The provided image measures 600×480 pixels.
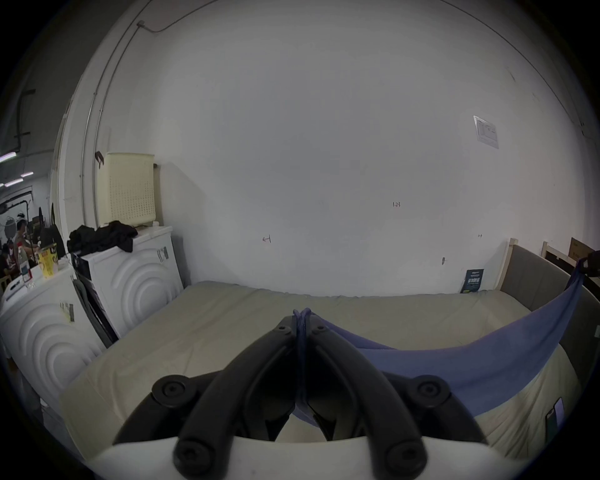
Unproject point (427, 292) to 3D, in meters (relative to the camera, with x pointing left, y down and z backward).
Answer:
(-0.730, 0.296, -0.827)

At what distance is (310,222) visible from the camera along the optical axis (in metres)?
0.85

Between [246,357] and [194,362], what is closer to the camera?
[246,357]

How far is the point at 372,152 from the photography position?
0.71 m

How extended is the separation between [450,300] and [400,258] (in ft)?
1.27

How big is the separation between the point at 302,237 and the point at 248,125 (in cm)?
65.5

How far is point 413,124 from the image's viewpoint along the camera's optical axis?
24.60 inches

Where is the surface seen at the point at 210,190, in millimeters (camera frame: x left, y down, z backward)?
(506, -285, -898)

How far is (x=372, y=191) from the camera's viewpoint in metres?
0.76

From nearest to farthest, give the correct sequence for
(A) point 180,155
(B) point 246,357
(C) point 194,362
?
(B) point 246,357, (C) point 194,362, (A) point 180,155

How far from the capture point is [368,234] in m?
0.81

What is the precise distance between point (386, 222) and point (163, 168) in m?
1.42

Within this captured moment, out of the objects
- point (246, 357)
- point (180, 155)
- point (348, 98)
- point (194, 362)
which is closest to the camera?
point (246, 357)

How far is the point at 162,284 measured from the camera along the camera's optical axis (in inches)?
31.48

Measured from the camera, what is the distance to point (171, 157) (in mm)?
890

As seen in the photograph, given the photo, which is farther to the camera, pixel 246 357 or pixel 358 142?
pixel 358 142

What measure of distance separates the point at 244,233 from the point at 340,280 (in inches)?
22.33

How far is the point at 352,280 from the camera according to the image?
0.89 metres

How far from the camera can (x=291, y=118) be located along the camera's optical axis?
2.380ft

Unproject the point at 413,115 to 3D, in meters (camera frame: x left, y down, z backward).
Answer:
(-0.555, -0.618, -0.610)

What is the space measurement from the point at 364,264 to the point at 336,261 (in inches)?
5.84

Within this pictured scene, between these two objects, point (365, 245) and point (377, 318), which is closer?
point (377, 318)

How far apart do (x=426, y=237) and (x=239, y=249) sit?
1006mm
